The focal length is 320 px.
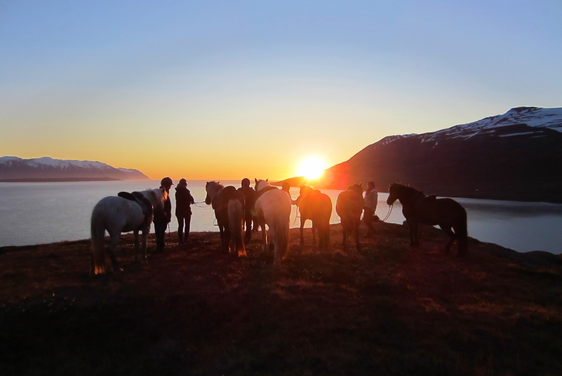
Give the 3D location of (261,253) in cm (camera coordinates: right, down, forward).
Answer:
(-74, 249, 1225)

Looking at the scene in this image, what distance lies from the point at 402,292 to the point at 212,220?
37.4 m

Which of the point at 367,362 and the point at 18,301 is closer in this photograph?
the point at 367,362

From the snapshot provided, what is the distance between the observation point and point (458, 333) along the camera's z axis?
5.94 metres

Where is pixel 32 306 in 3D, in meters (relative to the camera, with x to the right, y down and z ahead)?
(-5.42, 2.58, 7.05)

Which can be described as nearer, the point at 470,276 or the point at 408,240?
the point at 470,276

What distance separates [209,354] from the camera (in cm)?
564

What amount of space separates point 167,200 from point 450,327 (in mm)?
10575

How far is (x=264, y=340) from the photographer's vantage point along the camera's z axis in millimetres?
5941

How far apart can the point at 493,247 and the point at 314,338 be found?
46.7 ft

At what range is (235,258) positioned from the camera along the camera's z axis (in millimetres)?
11391

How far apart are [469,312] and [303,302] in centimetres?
356

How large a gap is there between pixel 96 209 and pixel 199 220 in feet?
117

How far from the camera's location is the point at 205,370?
17.1 ft

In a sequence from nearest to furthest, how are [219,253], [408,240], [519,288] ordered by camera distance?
1. [519,288]
2. [219,253]
3. [408,240]

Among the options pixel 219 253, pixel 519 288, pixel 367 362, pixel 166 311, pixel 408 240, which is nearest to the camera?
pixel 367 362

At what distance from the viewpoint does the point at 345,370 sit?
4.89 metres

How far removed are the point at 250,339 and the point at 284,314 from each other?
1.01 meters

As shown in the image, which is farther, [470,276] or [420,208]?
[420,208]

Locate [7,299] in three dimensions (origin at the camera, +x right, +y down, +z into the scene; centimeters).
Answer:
(-633, 258, 746)

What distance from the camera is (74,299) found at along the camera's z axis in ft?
24.5

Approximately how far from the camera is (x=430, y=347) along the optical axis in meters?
5.47

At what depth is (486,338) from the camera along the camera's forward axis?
582cm
